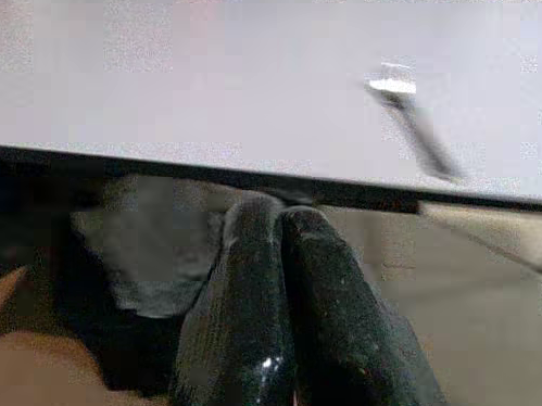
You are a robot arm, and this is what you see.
(1) How far away does the utensil at [415, 118] sit from the point where this was shot in cm?
Solution: 42.3 centimetres
(2) How far from the spot at pixel [429, 163] is the spot at pixel [531, 401] in cm?
Solution: 80.2 centimetres
(3) Could you estimate how far the spot at pixel [172, 200] is from the camera in cm?
Solution: 88.2 centimetres
